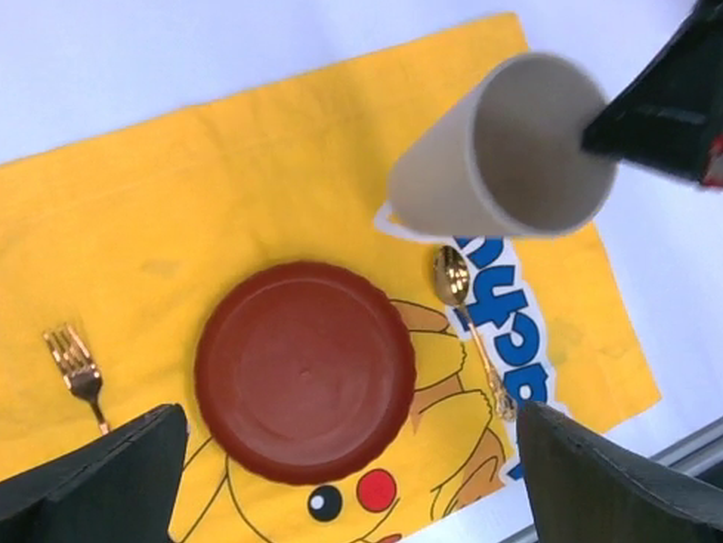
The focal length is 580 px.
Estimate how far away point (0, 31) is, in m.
0.43
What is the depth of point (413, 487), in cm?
48.4
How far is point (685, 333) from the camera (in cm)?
55.6
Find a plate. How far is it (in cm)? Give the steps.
Pixel: (305, 369)
Edges: (226, 451), (383, 294)
Span in pixels = √((383 - 226)² + (451 - 294)²) = 222 px
Physical span ≈ 17.5 cm
Distance from the camera = focal length · physical span / span in pixels = 580 · 17.5 / 222 = 45.7 cm
